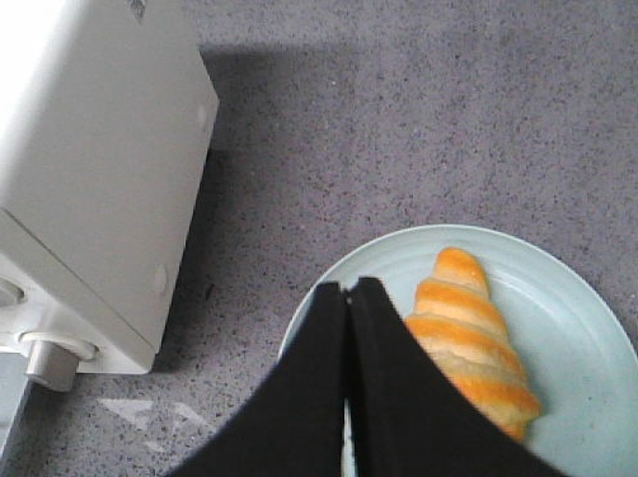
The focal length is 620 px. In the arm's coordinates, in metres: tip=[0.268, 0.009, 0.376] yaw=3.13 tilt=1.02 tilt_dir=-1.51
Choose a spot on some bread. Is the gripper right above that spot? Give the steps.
Bread: at (469, 344)
Where the gripper would land: below the picture
Gap right in the picture ≈ 0.036 m
Gap up in the picture ≈ 0.075 m
Picture right, in the arm's axes = (cos(yaw), sin(yaw)) = (cos(3.13), sin(3.13)) = (-1.000, 0.012)
Picture up, in the arm's axes = (-sin(yaw), cos(yaw)) = (-0.012, -1.000)
Move = gap right · picture right + gap up · picture up = 0.036 · (-1.000, 0.012) + 0.075 · (-0.012, -1.000) = (-0.037, -0.075) m
New position = tip + move = (0.268, 0.009) + (-0.037, -0.075) = (0.231, -0.066) m
Length of the move = √((-0.037)² + (-0.075)²) = 0.084 m
Lined up (within 0.02 m)? 0.084 ≥ 0.02, so no
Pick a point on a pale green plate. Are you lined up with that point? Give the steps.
Pale green plate: at (590, 401)
Where the gripper would land: below the picture
Gap right in the picture ≈ 0.100 m
Gap up in the picture ≈ 0.057 m
Picture right, in the arm's axes = (cos(yaw), sin(yaw)) = (cos(3.13), sin(3.13)) = (-1.000, 0.012)
Picture up, in the arm's axes = (-sin(yaw), cos(yaw)) = (-0.012, -1.000)
Move = gap right · picture right + gap up · picture up = 0.100 · (-1.000, 0.012) + 0.057 · (-0.012, -1.000) = (-0.101, -0.056) m
New position = tip + move = (0.268, 0.009) + (-0.101, -0.056) = (0.167, -0.047) m
Length of the move = √((-0.101)² + (-0.056)²) = 0.115 m
Lined up (within 0.02 m)? 0.115 ≥ 0.02, so no
